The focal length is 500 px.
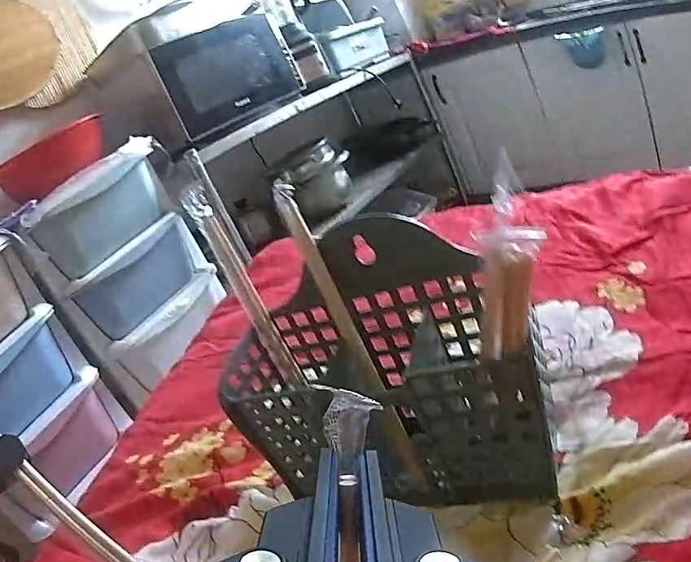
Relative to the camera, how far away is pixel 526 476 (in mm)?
240

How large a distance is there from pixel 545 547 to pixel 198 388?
1.349ft

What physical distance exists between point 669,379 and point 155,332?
95.4 centimetres

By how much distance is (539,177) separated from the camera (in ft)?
6.237

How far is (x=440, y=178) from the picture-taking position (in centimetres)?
204.6

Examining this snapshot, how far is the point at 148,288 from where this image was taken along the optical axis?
3.338 feet

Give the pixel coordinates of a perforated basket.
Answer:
[393,394]

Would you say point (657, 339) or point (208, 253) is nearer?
point (657, 339)

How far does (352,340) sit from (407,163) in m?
1.533

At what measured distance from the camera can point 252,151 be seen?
1.681 m

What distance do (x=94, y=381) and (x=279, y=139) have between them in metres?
1.177

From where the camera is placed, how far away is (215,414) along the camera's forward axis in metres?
0.461

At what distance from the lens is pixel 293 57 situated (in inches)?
55.82

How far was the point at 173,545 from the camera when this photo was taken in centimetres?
32.1

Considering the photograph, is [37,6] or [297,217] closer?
[297,217]

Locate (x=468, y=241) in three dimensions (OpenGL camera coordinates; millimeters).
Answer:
(140, 47, -562)

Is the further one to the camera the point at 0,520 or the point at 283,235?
the point at 283,235

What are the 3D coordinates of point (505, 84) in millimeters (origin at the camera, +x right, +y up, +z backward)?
(599, 763, -1741)
